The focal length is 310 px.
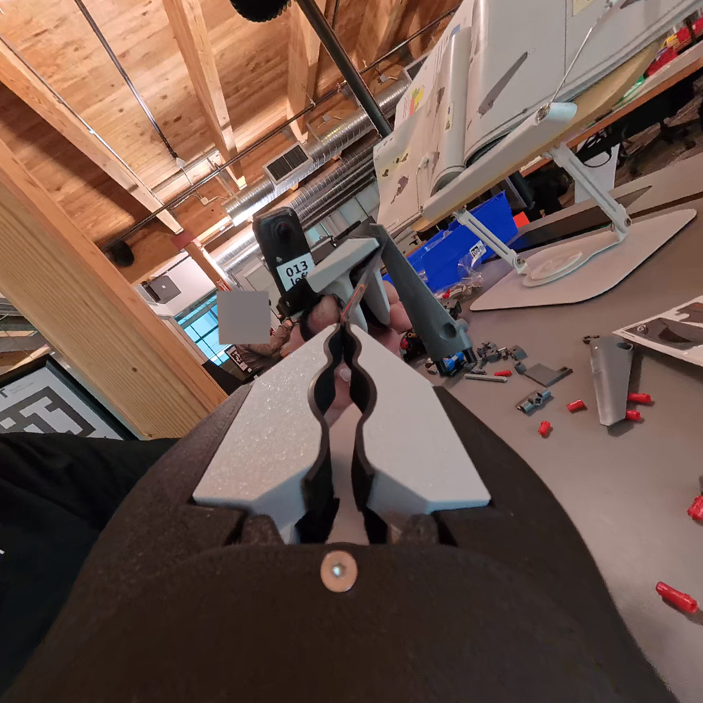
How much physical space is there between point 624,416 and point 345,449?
273 millimetres

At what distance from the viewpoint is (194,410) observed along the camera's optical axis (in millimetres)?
765

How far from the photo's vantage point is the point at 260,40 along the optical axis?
3.369 meters

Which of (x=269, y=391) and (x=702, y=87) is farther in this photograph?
(x=702, y=87)

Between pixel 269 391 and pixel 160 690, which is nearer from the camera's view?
pixel 160 690

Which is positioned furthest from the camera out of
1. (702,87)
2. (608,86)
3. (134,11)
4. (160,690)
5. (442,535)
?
(702,87)

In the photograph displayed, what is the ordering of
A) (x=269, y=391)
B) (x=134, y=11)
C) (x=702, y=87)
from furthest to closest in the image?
1. (x=702, y=87)
2. (x=134, y=11)
3. (x=269, y=391)

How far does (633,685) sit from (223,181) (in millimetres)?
5631

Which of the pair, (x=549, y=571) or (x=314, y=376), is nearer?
(x=549, y=571)

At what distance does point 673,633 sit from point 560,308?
30.2 centimetres

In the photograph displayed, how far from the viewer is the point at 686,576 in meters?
0.123

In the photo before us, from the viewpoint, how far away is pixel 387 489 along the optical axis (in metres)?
0.068

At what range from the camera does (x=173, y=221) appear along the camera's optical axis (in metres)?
4.507

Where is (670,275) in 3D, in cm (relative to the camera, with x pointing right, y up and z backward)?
(27.7, 6.6, -28.2)

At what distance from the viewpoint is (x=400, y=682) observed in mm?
39

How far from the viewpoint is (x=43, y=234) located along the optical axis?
66.6cm

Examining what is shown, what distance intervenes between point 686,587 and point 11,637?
393mm

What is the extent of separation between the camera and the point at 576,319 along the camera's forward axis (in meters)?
0.315

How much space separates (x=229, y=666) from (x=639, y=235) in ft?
1.656

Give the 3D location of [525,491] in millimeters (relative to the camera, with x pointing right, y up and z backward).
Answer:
(36, -29, -66)

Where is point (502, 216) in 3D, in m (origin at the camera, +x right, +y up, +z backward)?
(0.348, 0.314, -0.743)

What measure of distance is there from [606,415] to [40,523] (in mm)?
456

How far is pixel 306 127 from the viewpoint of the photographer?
15.955 ft
